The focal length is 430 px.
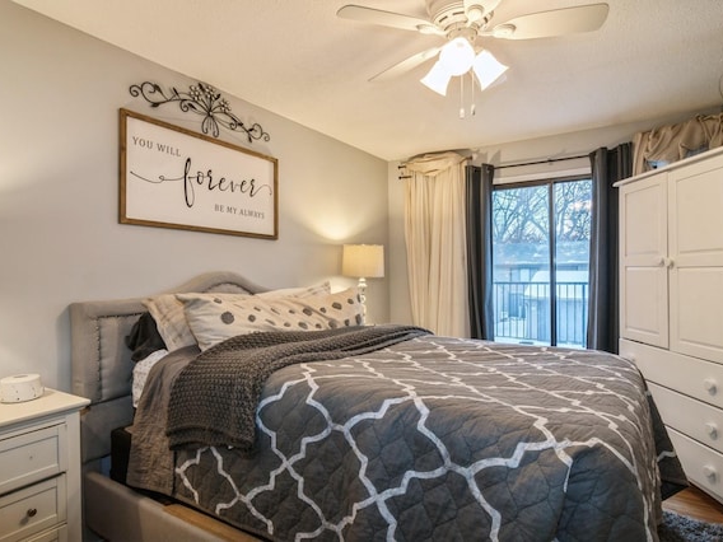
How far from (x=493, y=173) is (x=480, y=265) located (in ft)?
2.79

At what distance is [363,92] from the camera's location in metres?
2.75

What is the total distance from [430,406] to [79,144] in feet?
6.42

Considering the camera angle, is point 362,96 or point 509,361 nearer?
point 509,361

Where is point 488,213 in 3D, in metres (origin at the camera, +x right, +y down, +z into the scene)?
(1.14, -0.52, 3.94)

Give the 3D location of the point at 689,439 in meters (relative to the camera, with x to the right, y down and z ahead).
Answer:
(1.79, 0.92, 2.40)

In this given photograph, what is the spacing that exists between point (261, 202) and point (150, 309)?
1152 mm

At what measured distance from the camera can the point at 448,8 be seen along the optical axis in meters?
1.75

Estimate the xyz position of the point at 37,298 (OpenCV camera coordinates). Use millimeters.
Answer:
(-1394, 118, 1837)

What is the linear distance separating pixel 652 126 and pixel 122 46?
11.8 feet

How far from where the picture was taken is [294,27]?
6.62 ft

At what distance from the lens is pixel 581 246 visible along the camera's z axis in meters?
3.74

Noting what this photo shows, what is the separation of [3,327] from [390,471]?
166 centimetres

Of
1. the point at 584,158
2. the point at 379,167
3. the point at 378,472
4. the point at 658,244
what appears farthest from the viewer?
the point at 379,167

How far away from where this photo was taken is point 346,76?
254cm

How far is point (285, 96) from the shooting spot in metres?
2.80

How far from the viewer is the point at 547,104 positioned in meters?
3.03

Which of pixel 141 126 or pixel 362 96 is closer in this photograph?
pixel 141 126

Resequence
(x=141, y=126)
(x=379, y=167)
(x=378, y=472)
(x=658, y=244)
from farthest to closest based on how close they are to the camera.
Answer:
(x=379, y=167) > (x=658, y=244) > (x=141, y=126) > (x=378, y=472)

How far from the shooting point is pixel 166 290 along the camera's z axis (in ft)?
7.71

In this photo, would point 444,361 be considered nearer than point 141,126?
Yes

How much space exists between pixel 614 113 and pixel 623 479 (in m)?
3.06

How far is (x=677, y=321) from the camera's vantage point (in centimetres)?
251
